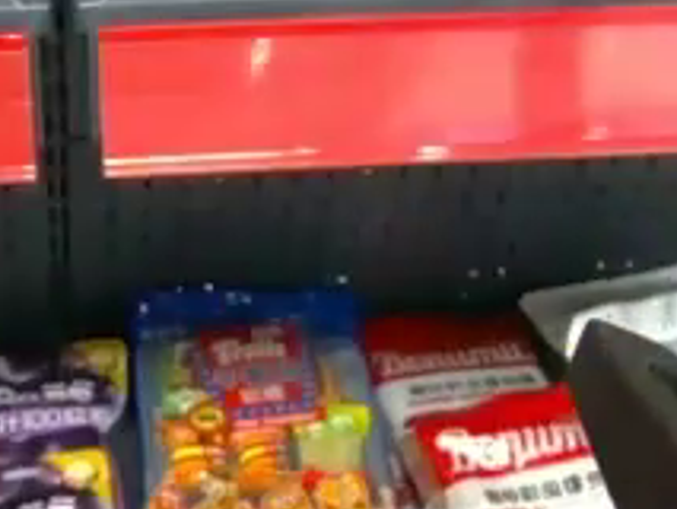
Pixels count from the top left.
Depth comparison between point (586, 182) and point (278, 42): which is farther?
point (586, 182)

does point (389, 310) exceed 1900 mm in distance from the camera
nope

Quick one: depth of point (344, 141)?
roughly 298 mm

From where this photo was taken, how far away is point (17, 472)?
roughly 624 mm

